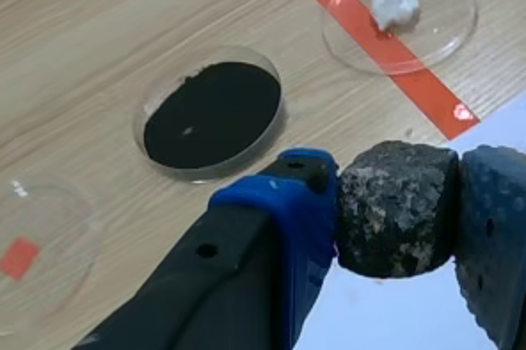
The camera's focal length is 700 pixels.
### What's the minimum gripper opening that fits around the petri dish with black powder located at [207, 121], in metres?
0.088 m

